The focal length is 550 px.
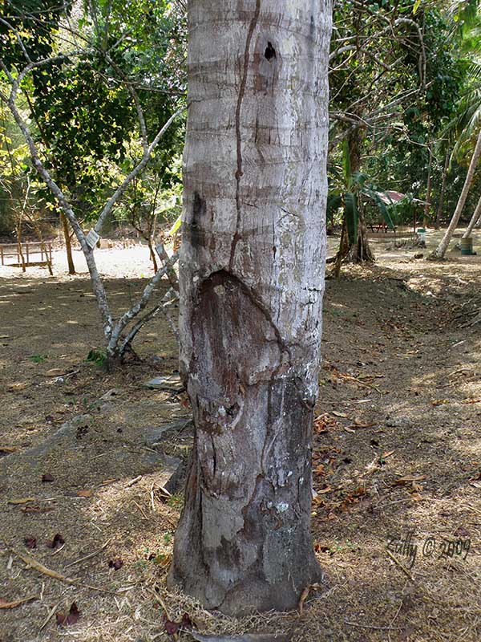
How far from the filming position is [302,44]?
5.39 ft

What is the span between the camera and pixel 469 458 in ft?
10.2

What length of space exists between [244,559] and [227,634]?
0.25 m

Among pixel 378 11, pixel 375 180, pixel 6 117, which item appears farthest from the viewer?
pixel 375 180

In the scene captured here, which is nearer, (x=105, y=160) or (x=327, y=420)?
(x=327, y=420)

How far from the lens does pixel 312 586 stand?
2.06 meters

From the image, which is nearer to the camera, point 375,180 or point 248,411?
point 248,411

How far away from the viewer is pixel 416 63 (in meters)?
8.86

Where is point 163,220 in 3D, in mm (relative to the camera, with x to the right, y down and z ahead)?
(-3812, -4957, 27062)

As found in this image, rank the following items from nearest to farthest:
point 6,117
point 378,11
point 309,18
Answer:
point 309,18 → point 378,11 → point 6,117

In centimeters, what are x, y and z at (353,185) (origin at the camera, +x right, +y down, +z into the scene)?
(222, -266, 1083)

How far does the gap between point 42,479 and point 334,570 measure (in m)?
1.74

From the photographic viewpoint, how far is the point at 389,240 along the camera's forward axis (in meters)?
25.3

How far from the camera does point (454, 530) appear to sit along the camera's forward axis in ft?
7.96

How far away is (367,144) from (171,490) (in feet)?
43.0

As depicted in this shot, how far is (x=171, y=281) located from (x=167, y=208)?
890 centimetres

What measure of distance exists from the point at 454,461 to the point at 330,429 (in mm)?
972

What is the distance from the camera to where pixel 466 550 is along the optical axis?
2275 mm

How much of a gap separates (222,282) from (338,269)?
11.0 m

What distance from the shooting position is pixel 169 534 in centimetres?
254

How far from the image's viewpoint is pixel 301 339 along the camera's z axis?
183cm

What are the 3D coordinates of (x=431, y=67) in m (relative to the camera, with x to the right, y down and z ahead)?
(2.98, -3.94, 8.56)
